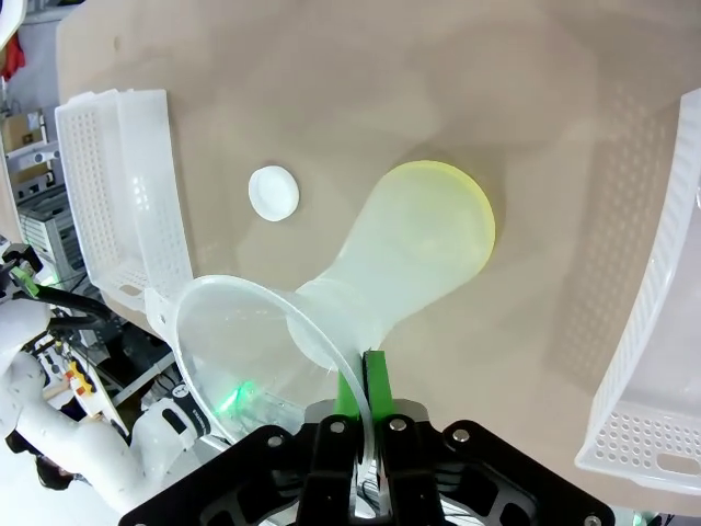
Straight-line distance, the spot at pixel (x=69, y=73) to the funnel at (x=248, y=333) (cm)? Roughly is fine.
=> Straight line: 65 cm.
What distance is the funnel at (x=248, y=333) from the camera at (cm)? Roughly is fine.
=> Roughly 16 cm from the viewpoint.
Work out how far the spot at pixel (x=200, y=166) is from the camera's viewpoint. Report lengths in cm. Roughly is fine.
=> Roughly 42 cm.
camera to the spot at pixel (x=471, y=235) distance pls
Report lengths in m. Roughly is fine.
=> Its depth is about 0.28 m.
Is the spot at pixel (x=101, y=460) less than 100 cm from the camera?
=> yes
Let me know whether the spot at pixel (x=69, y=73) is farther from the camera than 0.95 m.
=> no
